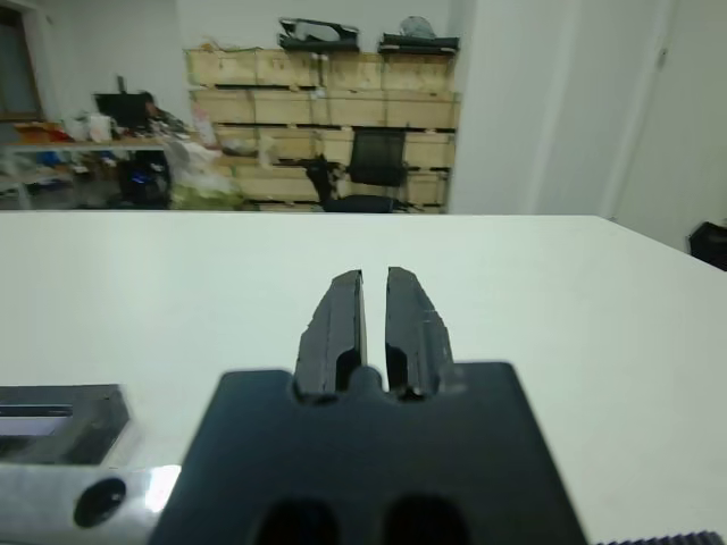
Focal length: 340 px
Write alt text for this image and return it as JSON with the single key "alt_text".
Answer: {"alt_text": "Wrist-camera view of a dark two-fingered gripper over a white table, with stacked wooden crates and a black office chair in the background."}
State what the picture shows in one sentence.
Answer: The picture shows a robot gripper over a white tabletop in a room with stacked wooden crates, an office chair and a cluttered desk.
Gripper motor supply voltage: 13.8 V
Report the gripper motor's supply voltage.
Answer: 13.8 V
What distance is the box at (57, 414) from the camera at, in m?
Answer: 0.17 m
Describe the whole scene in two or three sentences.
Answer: A dark two-fingered gripper points out over a mostly empty white table, with some metal parts at the lower left. Behind the table, a black office chair stands in front of stacked pale wooden crates with dark items on top. A cluttered desk with a monitor is on the left, and white walls fill the right side.
